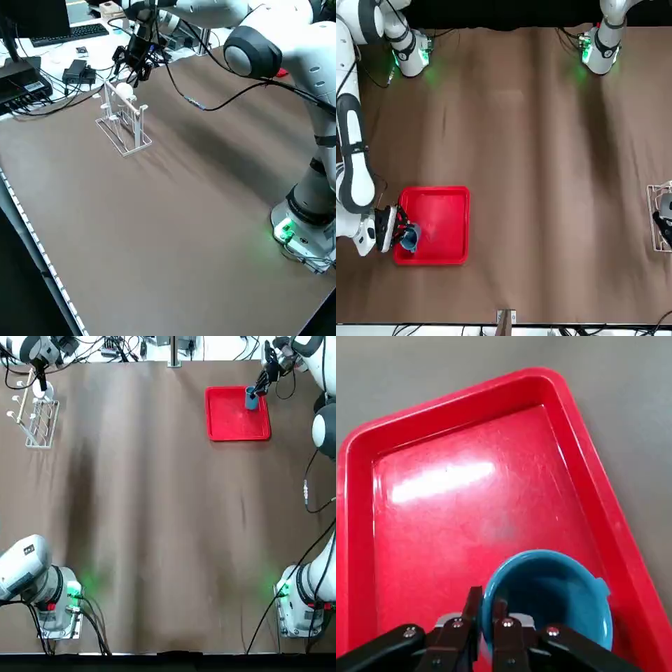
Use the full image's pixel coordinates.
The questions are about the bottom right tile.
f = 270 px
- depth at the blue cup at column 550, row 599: 18.6 centimetres
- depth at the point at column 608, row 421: 28.5 centimetres
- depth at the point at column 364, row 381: 38.6 centimetres
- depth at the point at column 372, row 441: 31.9 centimetres
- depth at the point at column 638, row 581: 19.9 centimetres
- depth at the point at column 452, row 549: 26.7 centimetres
